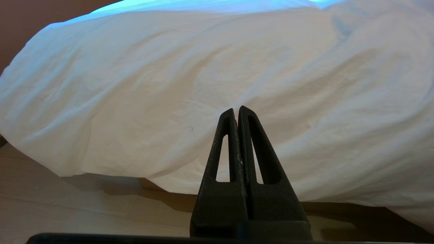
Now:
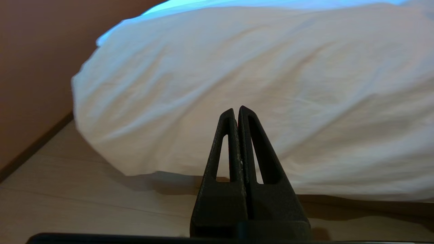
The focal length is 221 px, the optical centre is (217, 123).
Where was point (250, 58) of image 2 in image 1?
[150, 61]
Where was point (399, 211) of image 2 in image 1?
[332, 210]
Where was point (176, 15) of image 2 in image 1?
[98, 19]
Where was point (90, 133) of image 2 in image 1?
[11, 136]
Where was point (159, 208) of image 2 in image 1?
[103, 208]
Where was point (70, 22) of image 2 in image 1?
[31, 23]
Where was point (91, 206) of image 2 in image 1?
[37, 207]
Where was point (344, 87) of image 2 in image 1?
[234, 90]
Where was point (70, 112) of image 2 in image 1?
hidden
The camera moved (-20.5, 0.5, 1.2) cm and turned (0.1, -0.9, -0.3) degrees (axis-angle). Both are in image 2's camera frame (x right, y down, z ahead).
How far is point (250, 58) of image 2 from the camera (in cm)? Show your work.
Same point in image 1: (150, 61)
Lens distortion: small
With the camera's turn undone = (150, 61) rotated by (-0.1, 0.9, 0.3) degrees = (154, 61)
Disparity in x = 154 − 250 = -96 px
Pixels from centre = 154 − 217 = -63 px
Depth = (focal length × move right − pixels from centre × move ahead) ÷ disparity = (221 × (-20.5) − (-63) × 1.2) ÷ (-96) = (-4530.5 − (-75.6)) ÷ (-96) = -4454.9 ÷ (-96) = 46.4 cm
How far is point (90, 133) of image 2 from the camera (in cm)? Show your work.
Same point in image 1: (11, 136)
Lens distortion: too large to triangulate
Estimated depth ≈ 56.6 cm
